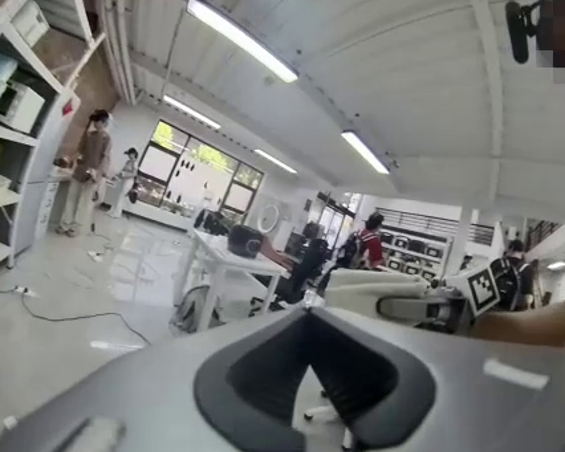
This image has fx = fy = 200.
Based on this photo, what's the distance between the surface at 354,118 and the surface at 177,317 (m)? Tell me briefly.
~3.18 m
For this image, determine the depth of the surface at 393,68. (in m) Tell me briefly.
It's 1.44 m away.
How much distance separates the camera from the surface at 252,309 (m)? Tell me briefly.
Close to 2.36 m.
Which is farther from the spot the photo was taken from, the surface at 354,118 or the surface at 348,200? Tell me briefly.
It's the surface at 348,200.
depth of the surface at 308,163
(in m) Tell me briefly.
Estimated at 4.45 m.
I need to know which of the surface at 194,40 and the surface at 177,317 is farther from the camera. Tell me briefly.
The surface at 194,40 is the more distant one.
Length of the straight line joining the surface at 252,309 and the surface at 393,68 (m)? Tell me briefly.
About 3.07 m, straight-line.
